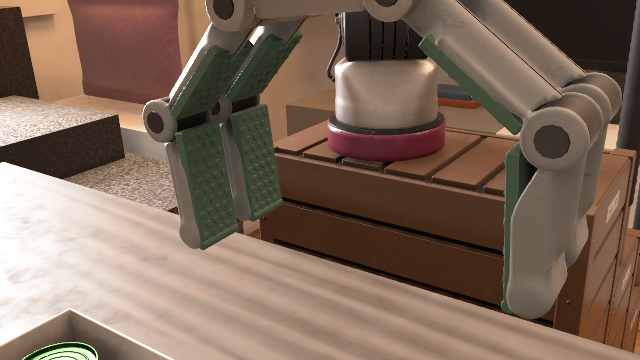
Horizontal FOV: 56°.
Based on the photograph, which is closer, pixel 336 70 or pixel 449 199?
pixel 449 199

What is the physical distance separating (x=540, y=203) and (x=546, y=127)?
0.066ft

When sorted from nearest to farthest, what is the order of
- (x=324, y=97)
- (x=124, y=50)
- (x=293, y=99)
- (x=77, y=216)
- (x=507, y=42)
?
1. (x=507, y=42)
2. (x=77, y=216)
3. (x=124, y=50)
4. (x=324, y=97)
5. (x=293, y=99)

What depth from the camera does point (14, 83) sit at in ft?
8.04

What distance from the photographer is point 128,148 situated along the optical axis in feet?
7.52

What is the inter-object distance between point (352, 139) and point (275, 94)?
249.2cm

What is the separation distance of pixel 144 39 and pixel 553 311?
198.2cm

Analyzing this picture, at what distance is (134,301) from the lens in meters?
0.68

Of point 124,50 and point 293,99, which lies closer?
point 124,50

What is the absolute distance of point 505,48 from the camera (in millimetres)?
152

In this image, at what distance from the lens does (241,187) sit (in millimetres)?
248

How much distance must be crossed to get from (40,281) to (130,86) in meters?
1.89

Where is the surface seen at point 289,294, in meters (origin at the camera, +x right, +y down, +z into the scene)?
(-0.034, 0.130, 0.683)

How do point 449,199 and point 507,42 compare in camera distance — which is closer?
point 507,42

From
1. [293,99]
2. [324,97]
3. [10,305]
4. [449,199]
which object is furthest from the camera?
[293,99]

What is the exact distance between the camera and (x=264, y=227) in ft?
3.22

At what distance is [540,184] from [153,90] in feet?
7.94

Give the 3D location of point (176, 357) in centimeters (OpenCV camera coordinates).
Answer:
(-13.9, 17.1, 58.3)

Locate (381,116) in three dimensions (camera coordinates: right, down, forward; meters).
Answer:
(0.086, -0.089, 0.846)

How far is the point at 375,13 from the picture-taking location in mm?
158

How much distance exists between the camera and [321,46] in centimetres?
302.6

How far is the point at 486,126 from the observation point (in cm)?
209.7

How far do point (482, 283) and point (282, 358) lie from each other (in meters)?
0.32
